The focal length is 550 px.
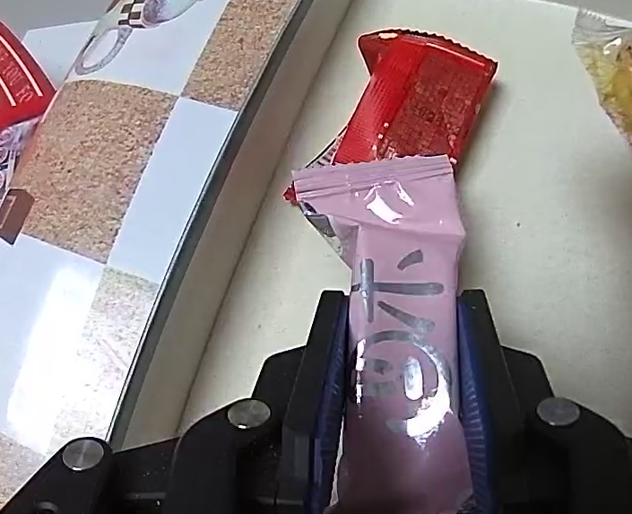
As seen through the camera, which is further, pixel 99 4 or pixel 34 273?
pixel 99 4

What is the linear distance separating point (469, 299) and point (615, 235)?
7.0 centimetres

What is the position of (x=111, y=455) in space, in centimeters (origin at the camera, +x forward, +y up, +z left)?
(7.7, -3.1, 3.2)

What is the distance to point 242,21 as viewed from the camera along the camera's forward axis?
19.6cm

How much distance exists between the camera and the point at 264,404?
0.09 metres

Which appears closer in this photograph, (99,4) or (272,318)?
(272,318)

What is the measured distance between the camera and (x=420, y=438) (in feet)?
0.33

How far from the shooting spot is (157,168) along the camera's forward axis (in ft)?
0.58

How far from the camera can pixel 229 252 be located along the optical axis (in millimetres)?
156

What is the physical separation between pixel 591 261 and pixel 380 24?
0.375 ft

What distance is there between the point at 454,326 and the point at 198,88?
0.416ft

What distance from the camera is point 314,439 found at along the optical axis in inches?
3.12

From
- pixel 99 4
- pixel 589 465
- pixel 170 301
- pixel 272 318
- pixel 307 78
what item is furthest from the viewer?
pixel 99 4

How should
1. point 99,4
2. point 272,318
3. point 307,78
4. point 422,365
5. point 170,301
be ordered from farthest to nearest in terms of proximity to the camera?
point 99,4
point 307,78
point 272,318
point 170,301
point 422,365

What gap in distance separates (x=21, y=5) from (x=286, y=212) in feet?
4.26

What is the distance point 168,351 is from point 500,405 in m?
0.09

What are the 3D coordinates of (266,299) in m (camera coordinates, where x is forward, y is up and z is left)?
(0.159, -0.012, 0.014)

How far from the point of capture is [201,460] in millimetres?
74

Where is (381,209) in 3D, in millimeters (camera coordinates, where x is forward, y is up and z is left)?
(128, 11, -15)

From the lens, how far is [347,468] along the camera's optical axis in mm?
100

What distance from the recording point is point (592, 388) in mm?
134

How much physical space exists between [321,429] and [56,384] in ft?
0.36

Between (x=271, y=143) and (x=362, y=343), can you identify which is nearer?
(x=362, y=343)
